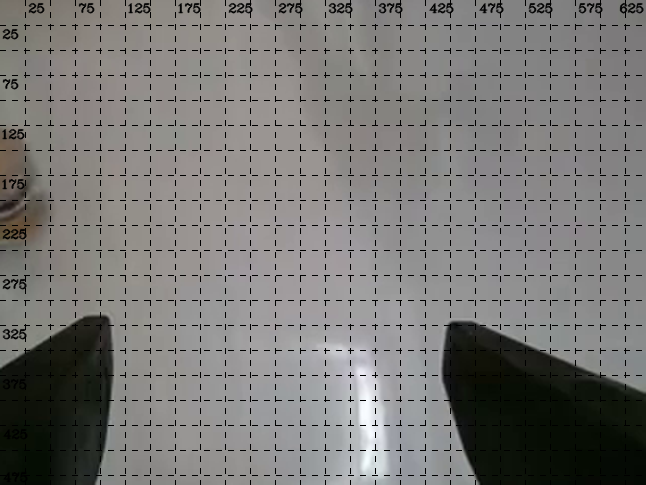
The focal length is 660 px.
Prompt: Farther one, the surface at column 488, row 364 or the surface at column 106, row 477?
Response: surface at column 106, row 477

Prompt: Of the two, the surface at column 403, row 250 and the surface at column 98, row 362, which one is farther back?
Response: surface at column 403, row 250

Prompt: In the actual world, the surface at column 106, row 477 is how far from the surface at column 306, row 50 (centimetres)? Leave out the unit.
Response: 26

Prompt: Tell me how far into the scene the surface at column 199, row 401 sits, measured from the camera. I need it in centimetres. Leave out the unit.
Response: 30

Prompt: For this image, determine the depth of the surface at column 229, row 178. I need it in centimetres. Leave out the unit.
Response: 35

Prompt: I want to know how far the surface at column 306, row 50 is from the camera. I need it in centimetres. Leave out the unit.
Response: 39

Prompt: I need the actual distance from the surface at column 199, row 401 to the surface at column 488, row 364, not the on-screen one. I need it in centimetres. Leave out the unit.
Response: 23

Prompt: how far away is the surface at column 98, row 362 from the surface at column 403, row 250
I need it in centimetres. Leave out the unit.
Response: 27

